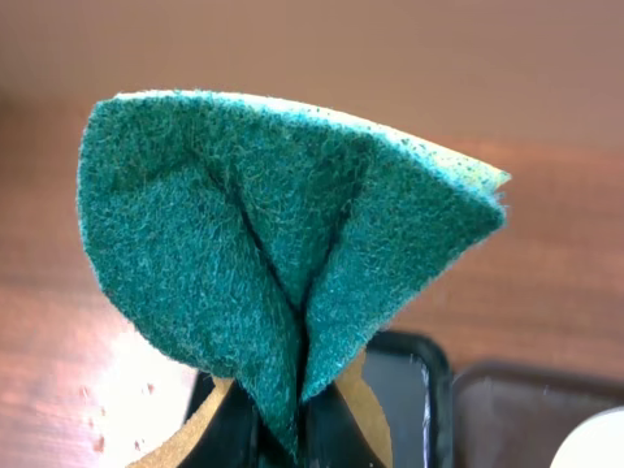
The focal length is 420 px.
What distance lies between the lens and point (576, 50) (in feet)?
1.339

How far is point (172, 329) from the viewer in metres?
0.077

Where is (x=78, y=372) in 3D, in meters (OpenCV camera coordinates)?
(-0.204, 0.121, 0.354)

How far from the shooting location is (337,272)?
0.073 meters

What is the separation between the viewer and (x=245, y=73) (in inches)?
19.10

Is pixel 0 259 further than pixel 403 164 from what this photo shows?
Yes

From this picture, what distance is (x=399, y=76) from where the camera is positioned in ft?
1.506

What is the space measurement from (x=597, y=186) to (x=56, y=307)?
57.1 centimetres

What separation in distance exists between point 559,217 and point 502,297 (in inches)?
4.71

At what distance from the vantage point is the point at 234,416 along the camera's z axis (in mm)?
68

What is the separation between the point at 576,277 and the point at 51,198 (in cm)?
55.7

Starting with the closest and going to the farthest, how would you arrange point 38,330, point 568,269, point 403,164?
point 403,164, point 38,330, point 568,269

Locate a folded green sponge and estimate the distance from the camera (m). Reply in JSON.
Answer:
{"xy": [274, 234], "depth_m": 0.074}

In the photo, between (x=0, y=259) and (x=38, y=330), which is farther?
(x=0, y=259)

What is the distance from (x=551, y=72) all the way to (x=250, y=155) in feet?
1.513

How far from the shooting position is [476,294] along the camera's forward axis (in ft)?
1.304

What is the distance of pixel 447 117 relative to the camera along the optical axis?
49.3 cm

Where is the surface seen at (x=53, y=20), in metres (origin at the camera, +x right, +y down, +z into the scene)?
(-0.298, -0.247, 0.465)
